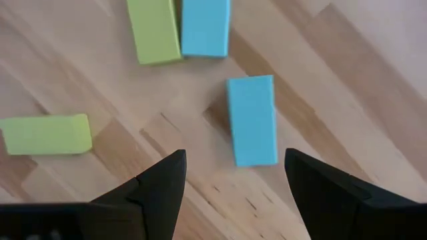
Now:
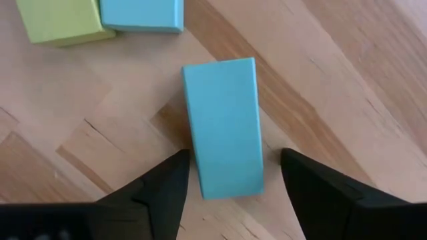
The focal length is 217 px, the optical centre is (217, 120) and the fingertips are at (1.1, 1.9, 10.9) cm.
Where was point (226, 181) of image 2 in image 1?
[251, 154]
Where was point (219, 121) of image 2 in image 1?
[248, 114]
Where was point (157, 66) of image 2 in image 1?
[209, 79]
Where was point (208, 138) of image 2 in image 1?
[241, 124]
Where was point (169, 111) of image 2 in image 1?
[215, 108]
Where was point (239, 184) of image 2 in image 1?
[259, 156]
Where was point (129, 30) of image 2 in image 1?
[194, 56]
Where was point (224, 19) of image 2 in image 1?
[253, 49]
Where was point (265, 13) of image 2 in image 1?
[280, 45]
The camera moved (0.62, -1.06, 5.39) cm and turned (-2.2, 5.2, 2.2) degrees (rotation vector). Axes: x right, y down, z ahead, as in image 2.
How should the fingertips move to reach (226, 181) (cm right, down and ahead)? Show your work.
In image 1: (251, 154)
Lens distortion: small
Corrected for the turn = (251, 154) rotated by (2.2, -5.2, -2.2) degrees = (232, 144)
Parallax in y = 144 - 181 = -37 px
Pixels from centre = 144 - 120 = 24 px
Depth = (focal length · move down - pixels from centre · move ahead) / parallax = (217 · (-1.06) - 24 · 5.39) / (-37) = (-230.02 - 129.36) / (-37) = -359.38 / (-37) = 9.7 cm
Right of the camera = (x - centre x) · depth / focal length = (226 - 217) · 9.7 / 217 = 0.4 cm
Down from the camera = (y - centre y) · depth / focal length = (181 - 120) · 9.7 / 217 = 2.7 cm
From the fingertips = (right, down, depth) - fingertips = (0.4, 2.7, 9.7) - (1.1, 1.9, 10.9) = (-0.7, 0.8, -1.2) cm
Between the fingers? yes
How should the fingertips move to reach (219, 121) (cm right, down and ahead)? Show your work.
In image 1: (248, 114)
Lens distortion: small
Corrected for the turn = (248, 114) rotated by (2.2, -5.2, -2.2) degrees = (228, 105)
Parallax in y = 105 - 121 = -16 px
Pixels from centre = 105 - 120 = -15 px
Depth = (focal length · move down - pixels from centre · move ahead) / parallax = (217 · (-1.06) - (-15) · 5.39) / (-16) = (-230.02 - (-80.85)) / (-16) = -149.17 / (-16) = 9.3 cm
Right of the camera = (x - centre x) · depth / focal length = (219 - 217) · 9.3 / 217 = 0.1 cm
Down from the camera = (y - centre y) · depth / focal length = (121 - 120) · 9.3 / 217 = 0.0 cm
From the fingertips = (right, down, depth) - fingertips = (0.1, 0.0, 9.3) - (1.1, 1.9, 10.9) = (-1.0, -1.9, -1.6) cm
Between the fingers? no
